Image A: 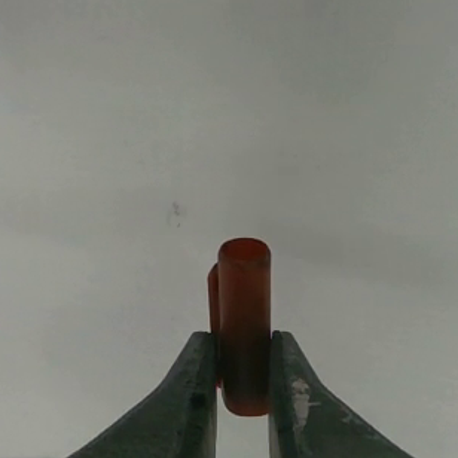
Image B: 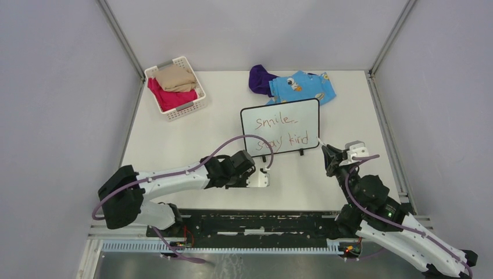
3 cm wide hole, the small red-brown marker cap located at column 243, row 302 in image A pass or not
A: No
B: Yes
B
